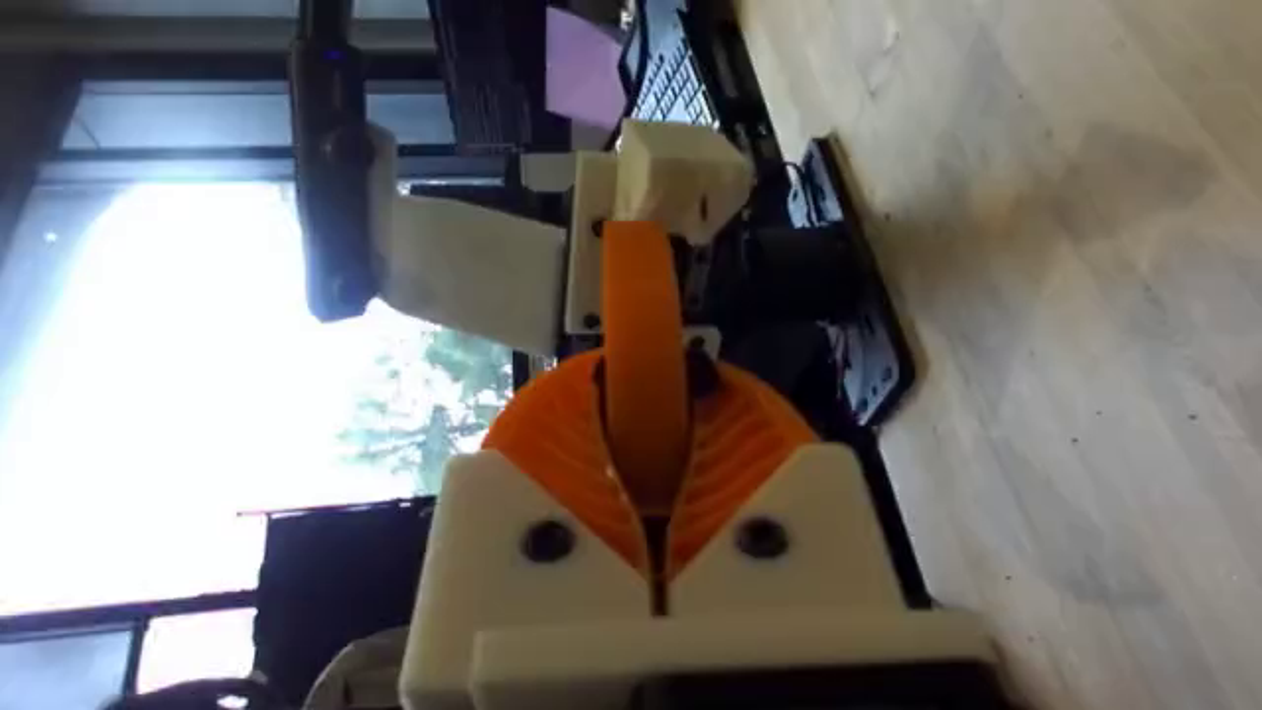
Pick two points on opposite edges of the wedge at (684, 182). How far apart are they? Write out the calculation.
Actual size ≈ 4.1 cm
Edges: (678, 233), (691, 128)
Size in pixels = √((691 − 678)² + (233 − 128)²) = 106 px
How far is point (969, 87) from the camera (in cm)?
34.9
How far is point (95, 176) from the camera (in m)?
3.16
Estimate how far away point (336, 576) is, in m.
1.97
